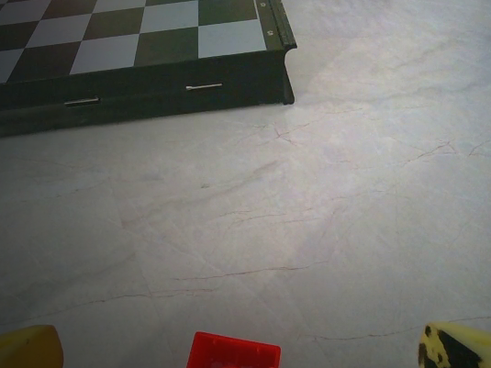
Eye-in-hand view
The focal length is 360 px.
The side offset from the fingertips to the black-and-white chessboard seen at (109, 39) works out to 8.5 centimeters to the left.
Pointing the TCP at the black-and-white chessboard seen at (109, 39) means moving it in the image up.
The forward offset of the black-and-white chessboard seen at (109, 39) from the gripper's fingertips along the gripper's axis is 19.6 centimeters.
